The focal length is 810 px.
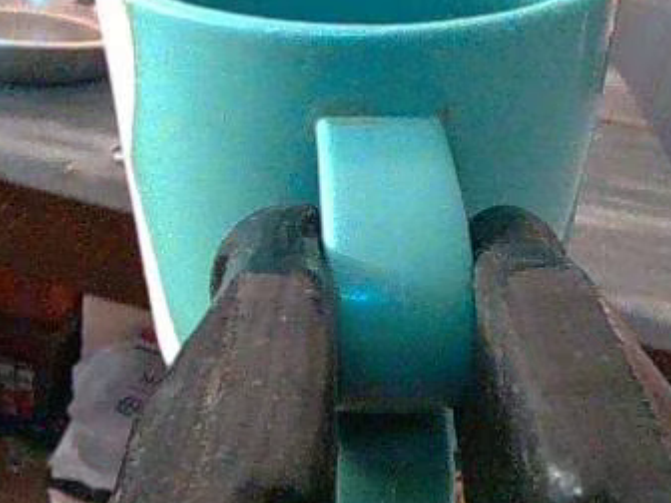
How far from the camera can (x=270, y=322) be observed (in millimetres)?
71

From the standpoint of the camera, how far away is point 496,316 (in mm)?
74

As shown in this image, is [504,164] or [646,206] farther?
[646,206]

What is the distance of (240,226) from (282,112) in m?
0.014

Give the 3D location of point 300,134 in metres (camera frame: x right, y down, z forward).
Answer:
(-0.004, -0.014, 0.096)

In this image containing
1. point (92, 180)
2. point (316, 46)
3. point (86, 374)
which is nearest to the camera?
point (316, 46)

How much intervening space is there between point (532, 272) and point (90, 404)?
853 millimetres

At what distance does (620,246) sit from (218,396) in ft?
1.225

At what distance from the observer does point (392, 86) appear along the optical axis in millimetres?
90

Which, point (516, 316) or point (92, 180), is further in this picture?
point (92, 180)

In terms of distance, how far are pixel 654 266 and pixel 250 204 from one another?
33.1 cm

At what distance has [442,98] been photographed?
0.093 metres

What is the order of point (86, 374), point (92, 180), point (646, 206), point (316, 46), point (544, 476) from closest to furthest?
point (544, 476), point (316, 46), point (92, 180), point (646, 206), point (86, 374)

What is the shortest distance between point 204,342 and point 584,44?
64 mm

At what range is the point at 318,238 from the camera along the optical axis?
8.7 cm

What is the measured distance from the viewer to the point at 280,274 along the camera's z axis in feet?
0.256

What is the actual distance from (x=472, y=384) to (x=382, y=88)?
34 millimetres

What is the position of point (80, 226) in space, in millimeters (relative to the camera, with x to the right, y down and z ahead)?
(-130, -13, 408)

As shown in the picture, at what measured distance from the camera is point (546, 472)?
0.061 m

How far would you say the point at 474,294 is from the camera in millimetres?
79

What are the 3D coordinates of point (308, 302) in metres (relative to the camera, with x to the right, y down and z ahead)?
(-0.002, 0.004, 0.074)

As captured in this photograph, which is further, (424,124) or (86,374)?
(86,374)

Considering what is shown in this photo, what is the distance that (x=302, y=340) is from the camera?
6.9cm
